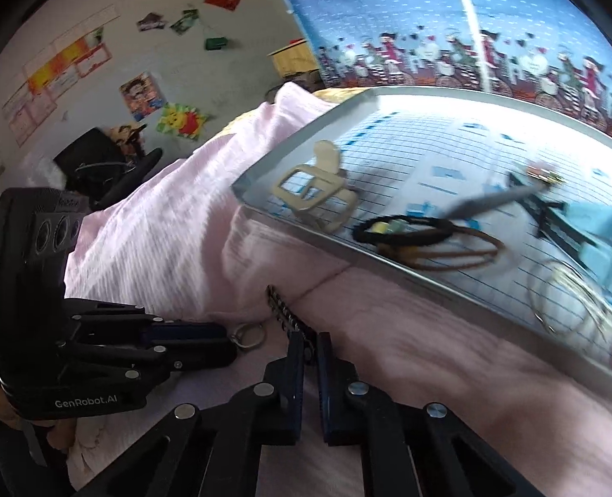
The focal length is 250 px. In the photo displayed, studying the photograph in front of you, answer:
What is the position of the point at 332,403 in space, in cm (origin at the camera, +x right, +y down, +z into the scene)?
(0.8, 4.9, 6.9)

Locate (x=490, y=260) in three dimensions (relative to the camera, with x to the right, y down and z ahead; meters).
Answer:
(0.099, 0.004, 0.111)

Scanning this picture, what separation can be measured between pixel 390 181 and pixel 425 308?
0.109 metres

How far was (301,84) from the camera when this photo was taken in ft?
3.585

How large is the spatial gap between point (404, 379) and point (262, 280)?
0.110m

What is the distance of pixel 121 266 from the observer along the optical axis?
20.5 cm

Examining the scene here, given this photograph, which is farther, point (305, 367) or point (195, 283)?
point (195, 283)

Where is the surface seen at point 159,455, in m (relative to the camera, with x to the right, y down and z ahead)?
(-0.041, 0.055, 0.043)

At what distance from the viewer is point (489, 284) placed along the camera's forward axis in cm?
10.3

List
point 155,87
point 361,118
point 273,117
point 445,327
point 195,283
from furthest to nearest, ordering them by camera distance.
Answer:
1. point 155,87
2. point 273,117
3. point 361,118
4. point 195,283
5. point 445,327

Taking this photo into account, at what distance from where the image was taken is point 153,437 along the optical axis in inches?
1.80

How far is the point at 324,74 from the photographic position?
101.6cm

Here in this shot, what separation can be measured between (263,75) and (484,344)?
97.97 inches

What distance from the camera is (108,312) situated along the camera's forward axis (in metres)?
0.137

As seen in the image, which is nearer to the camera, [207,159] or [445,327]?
[445,327]

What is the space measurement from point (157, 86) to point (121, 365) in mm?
2154

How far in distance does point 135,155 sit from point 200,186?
5.274ft

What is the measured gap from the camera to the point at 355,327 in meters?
0.119

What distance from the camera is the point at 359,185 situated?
193mm

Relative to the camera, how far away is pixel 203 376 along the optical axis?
0.408ft

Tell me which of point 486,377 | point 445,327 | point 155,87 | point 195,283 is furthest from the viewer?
point 155,87

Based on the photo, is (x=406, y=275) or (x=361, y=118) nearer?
(x=406, y=275)

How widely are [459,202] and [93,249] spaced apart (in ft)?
1.370
